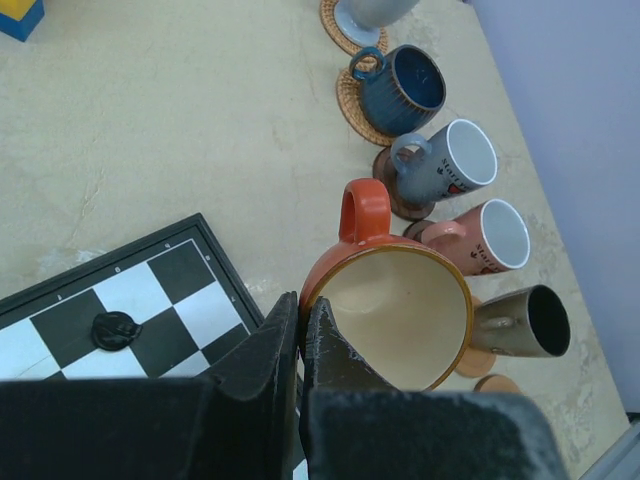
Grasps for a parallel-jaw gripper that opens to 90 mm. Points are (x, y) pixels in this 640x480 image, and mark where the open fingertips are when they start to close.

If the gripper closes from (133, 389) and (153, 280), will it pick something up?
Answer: No

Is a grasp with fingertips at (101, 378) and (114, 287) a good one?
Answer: Yes

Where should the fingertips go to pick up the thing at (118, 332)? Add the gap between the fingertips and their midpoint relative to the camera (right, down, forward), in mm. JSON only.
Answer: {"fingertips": [[100, 376], [129, 290]], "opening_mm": 53, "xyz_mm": [-130, 55, 239]}

